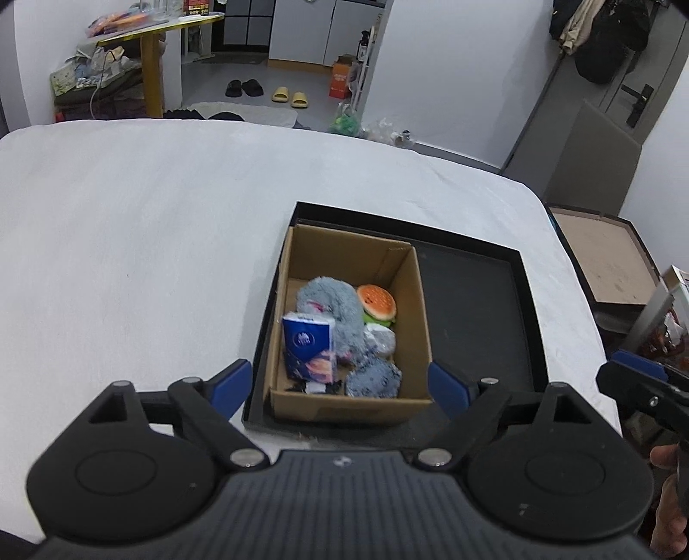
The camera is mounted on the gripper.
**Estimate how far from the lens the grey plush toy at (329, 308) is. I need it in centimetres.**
around 34 cm

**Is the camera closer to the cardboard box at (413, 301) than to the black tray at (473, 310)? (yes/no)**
yes

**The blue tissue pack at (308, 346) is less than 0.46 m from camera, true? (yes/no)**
yes

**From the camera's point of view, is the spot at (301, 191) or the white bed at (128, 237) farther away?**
the spot at (301, 191)

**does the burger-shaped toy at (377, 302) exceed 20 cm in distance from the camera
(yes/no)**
yes

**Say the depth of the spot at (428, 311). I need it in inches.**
around 17 in

